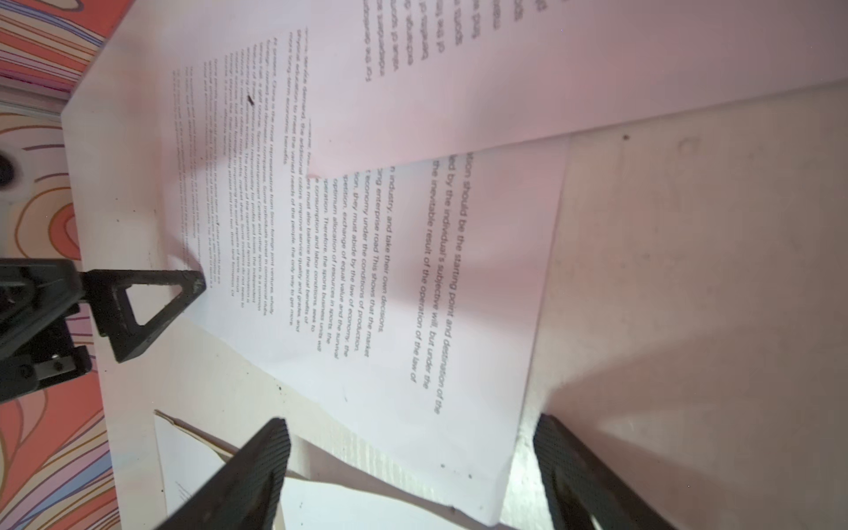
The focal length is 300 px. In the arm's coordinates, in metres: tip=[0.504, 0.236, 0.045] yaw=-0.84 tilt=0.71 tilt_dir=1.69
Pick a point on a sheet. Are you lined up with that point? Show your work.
Sheet: pixel (437, 78)
Where the gripper would land if it went straight down: (446, 396)
Offset right in the picture ≈ -0.003 m
Offset up in the picture ≈ 0.112 m
Picture right, in the arm's axes = (cos(yaw), sin(yaw)) = (cos(-0.84), sin(-0.84)) = (0.667, -0.745)
Picture up, in the arm's axes = (-sin(yaw), cos(yaw)) = (0.745, 0.667)
Move = offset right × picture right + offset up × picture up = -0.003 × (0.667, -0.745) + 0.112 × (0.745, 0.667) = (0.081, 0.077) m
Target = tip + move = (0.504, 0.236) + (0.081, 0.077) = (0.585, 0.313) m
Length of the move = √(0.081² + 0.077²) = 0.112 m
Lined up (within 0.02 m)? 0.112 ≥ 0.02, so no
